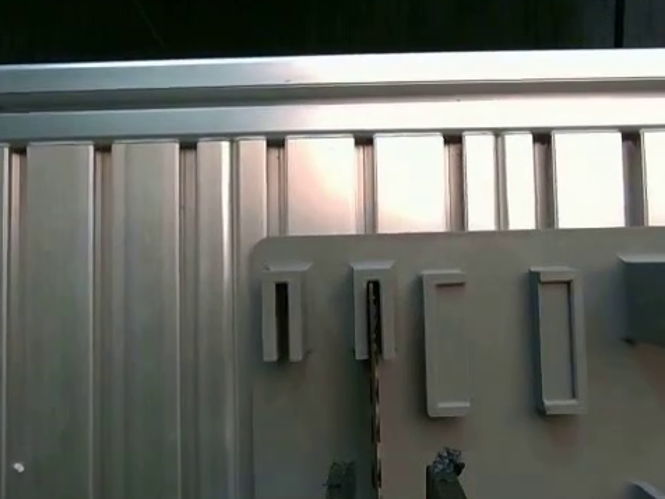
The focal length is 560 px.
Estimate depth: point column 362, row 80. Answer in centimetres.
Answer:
24.3 centimetres
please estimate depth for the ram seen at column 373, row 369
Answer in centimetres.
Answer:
22.1 centimetres
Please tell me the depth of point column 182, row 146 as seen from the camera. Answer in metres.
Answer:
0.251 metres
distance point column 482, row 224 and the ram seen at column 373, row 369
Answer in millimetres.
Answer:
80 millimetres
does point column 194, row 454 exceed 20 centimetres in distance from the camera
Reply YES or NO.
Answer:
YES
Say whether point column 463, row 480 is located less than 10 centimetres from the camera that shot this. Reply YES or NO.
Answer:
NO
